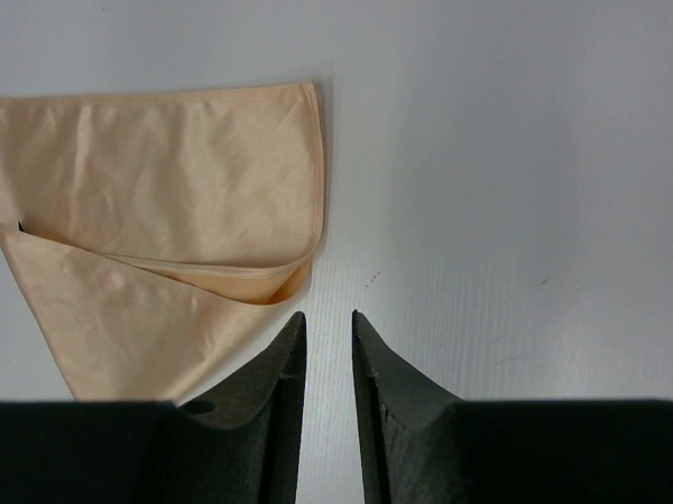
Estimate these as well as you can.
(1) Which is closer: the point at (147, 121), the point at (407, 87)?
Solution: the point at (407, 87)
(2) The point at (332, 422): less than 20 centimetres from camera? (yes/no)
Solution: no
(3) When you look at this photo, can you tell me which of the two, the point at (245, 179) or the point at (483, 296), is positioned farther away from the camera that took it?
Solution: the point at (245, 179)
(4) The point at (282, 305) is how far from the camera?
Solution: 31.8 centimetres
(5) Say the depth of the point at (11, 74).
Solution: 42.5 centimetres
